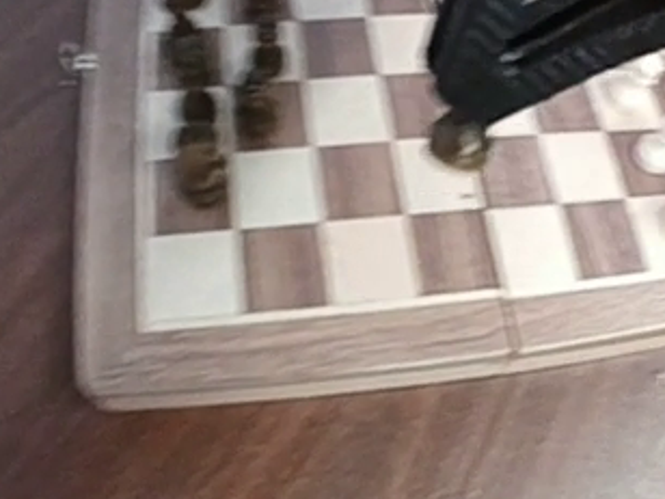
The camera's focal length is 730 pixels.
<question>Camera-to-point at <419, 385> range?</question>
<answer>25.6 centimeters.</answer>
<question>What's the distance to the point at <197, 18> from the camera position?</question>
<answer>28.6 centimeters.</answer>
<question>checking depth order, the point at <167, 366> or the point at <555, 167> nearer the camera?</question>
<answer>The point at <167, 366>.</answer>
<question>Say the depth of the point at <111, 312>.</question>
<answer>23.4 centimeters.</answer>
